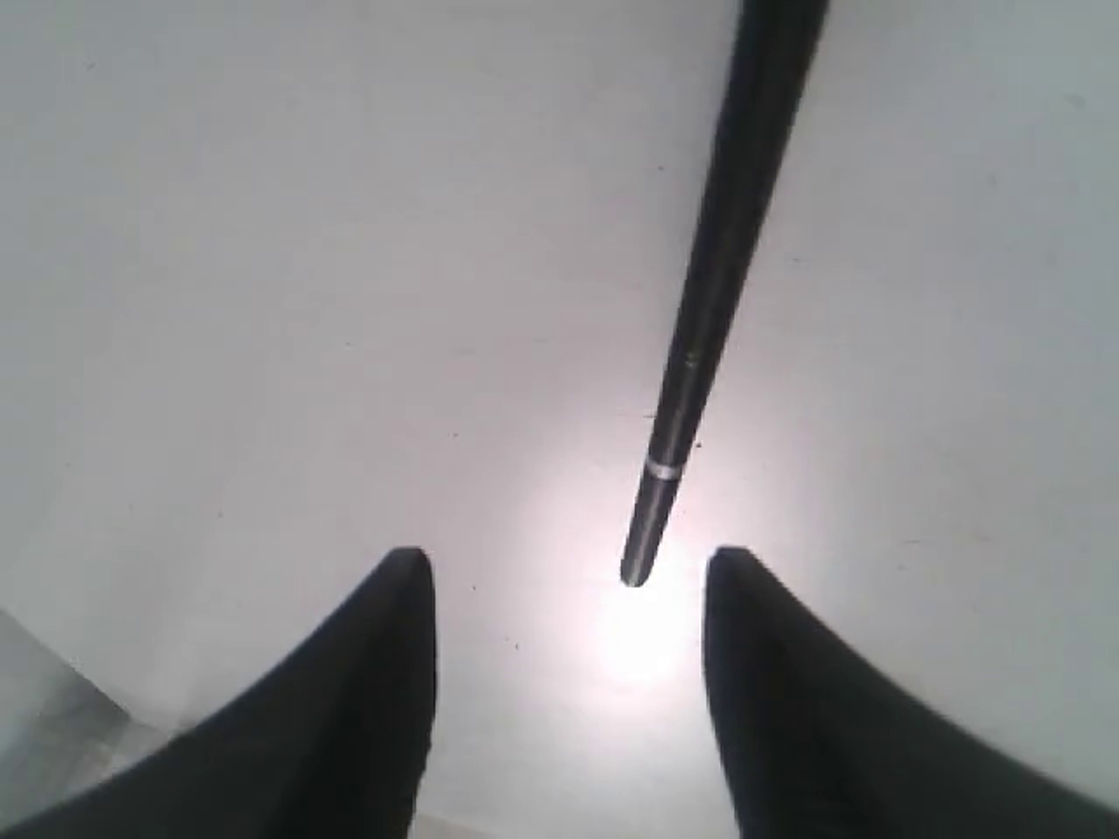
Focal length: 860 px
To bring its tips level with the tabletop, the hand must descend eighty-nine millimetres.
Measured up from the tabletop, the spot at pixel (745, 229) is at twenty-one millimetres.
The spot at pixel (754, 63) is twenty millimetres above the tabletop.
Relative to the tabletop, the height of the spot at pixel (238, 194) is zero millimetres.
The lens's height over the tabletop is one hundred thirty-nine millimetres.
